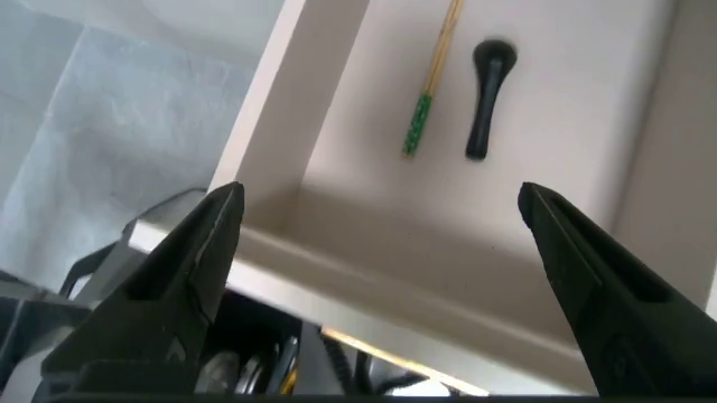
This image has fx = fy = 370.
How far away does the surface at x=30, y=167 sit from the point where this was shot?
About 1059 millimeters.
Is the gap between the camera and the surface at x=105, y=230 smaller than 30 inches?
No.
